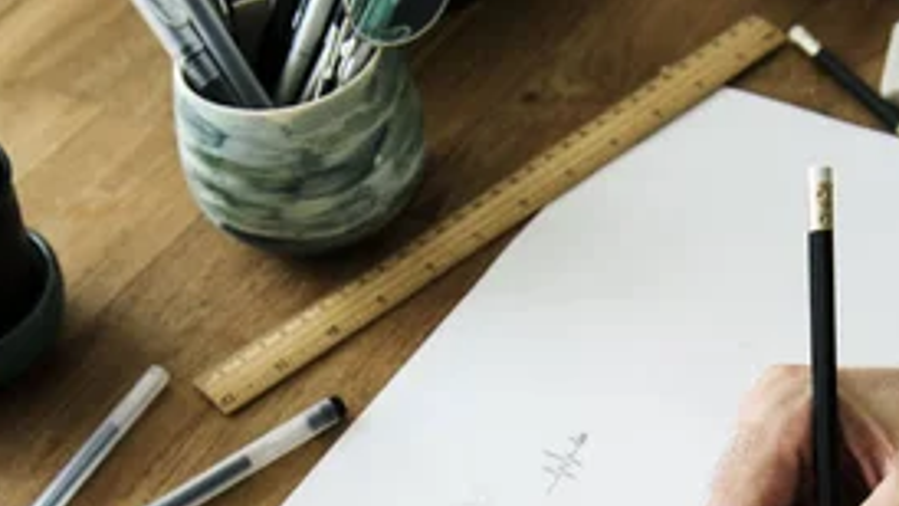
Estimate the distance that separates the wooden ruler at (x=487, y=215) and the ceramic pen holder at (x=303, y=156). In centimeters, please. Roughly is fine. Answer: 8 cm
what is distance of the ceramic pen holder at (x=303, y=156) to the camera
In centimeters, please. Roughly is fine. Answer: 90 cm
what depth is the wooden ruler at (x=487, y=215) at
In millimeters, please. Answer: 953 mm
